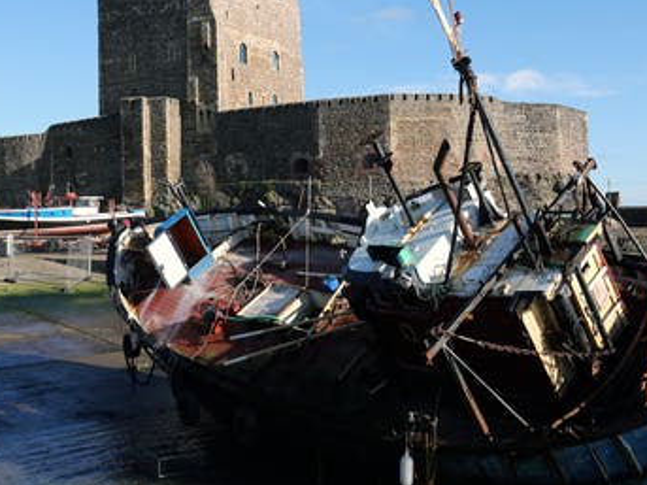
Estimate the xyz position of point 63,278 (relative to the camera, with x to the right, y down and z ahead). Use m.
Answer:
(-7.78, 1.06, 24.75)

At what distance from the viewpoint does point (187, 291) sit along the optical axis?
13039mm

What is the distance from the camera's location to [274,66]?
5651 cm

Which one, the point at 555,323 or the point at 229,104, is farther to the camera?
the point at 229,104

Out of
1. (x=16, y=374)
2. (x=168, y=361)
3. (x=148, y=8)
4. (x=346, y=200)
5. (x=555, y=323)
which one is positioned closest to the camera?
(x=555, y=323)

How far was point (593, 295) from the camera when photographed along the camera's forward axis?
28.3 ft

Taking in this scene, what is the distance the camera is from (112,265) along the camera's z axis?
536 inches

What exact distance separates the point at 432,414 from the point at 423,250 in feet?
5.69

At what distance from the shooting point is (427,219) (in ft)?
32.7

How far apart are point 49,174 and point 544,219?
47.3 metres

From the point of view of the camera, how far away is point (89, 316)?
62.7ft

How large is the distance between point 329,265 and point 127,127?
121 ft

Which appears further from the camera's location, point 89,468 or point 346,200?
point 346,200

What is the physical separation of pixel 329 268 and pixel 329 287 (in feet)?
7.41

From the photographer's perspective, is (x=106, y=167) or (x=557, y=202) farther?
(x=106, y=167)

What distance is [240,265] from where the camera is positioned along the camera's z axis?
45.6ft

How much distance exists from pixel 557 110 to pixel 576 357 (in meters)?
42.2

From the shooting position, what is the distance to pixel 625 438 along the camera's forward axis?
7.31 metres

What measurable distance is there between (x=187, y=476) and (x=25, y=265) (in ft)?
63.8

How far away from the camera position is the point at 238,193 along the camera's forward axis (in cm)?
4654

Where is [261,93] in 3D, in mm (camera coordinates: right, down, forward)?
(-4178, -10019, 55119)

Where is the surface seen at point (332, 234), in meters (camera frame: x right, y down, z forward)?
(0.16, -0.14, 14.16)

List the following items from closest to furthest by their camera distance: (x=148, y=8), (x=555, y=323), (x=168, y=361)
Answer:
(x=555, y=323) < (x=168, y=361) < (x=148, y=8)
